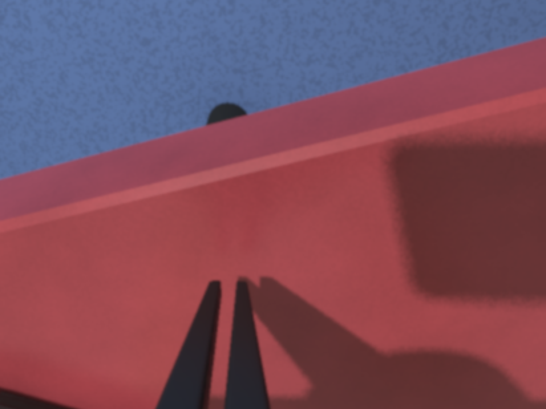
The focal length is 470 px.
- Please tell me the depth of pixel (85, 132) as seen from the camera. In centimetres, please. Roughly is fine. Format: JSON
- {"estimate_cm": 103}
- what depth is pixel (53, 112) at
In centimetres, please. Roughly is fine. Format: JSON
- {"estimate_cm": 100}
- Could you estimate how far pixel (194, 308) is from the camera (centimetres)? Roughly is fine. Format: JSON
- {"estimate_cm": 12}
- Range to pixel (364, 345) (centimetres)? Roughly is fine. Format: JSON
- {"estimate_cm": 13}
